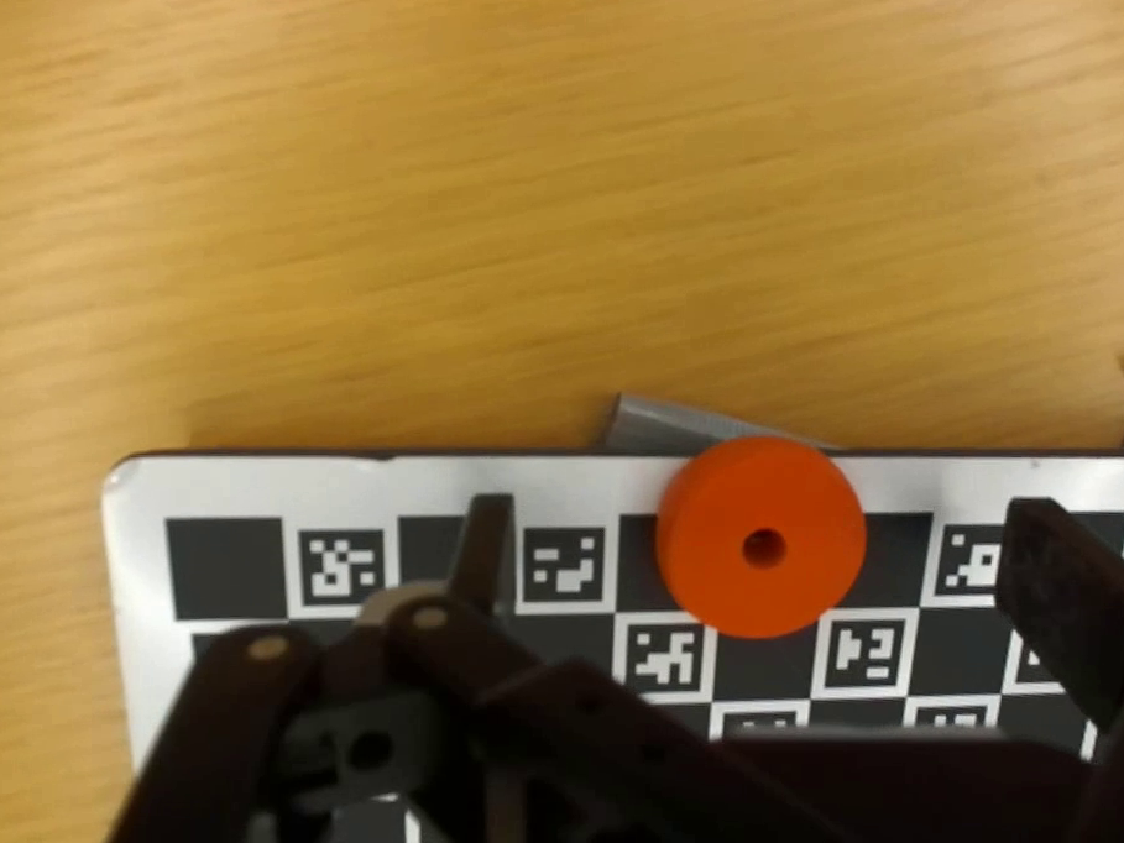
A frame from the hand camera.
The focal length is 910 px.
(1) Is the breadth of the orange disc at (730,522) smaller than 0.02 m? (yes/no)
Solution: no
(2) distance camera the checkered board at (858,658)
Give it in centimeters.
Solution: 18.1
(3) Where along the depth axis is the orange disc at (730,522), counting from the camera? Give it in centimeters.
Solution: 16.1
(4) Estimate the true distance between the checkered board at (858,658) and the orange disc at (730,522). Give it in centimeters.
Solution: 4.6
